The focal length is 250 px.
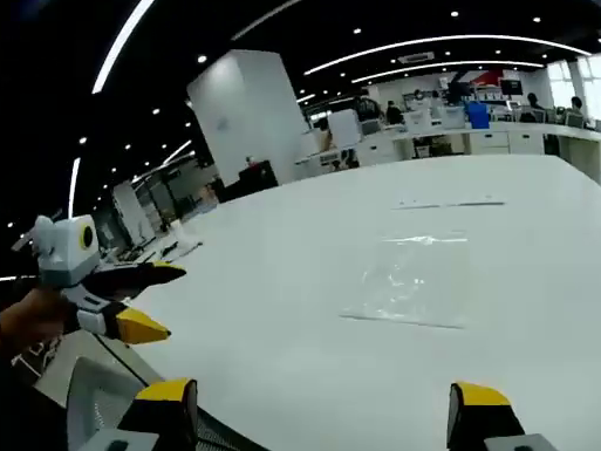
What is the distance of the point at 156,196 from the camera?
5116 mm

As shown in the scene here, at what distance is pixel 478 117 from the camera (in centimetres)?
175.5

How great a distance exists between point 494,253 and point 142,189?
6.285 meters

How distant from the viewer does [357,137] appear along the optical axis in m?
2.342

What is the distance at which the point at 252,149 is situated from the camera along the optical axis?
2832 millimetres

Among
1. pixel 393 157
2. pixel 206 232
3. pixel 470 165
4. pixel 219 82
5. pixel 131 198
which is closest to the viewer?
pixel 470 165

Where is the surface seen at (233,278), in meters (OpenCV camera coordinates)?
(-0.159, 0.120, 0.557)

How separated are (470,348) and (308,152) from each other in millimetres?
2666

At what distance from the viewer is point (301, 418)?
19.5cm

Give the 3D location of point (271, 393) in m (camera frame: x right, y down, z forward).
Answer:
(-0.039, 0.193, 0.238)

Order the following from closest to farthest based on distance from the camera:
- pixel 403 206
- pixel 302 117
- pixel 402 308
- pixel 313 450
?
pixel 313 450 < pixel 402 308 < pixel 403 206 < pixel 302 117

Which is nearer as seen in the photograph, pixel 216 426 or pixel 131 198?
pixel 216 426

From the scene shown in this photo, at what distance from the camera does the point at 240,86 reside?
2.490 meters

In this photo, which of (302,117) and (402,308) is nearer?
(402,308)

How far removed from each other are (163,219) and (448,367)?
6.047 metres

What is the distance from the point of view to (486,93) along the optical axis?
4.551 m

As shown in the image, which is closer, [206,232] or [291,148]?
[206,232]

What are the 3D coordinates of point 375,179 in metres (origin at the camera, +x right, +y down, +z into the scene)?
(0.289, -0.185, 0.927)

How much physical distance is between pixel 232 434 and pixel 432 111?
2.721 m

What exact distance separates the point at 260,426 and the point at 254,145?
2.897 metres

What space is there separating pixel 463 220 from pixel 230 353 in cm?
50.7

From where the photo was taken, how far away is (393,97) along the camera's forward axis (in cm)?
559.2

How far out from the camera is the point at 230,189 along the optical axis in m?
2.894
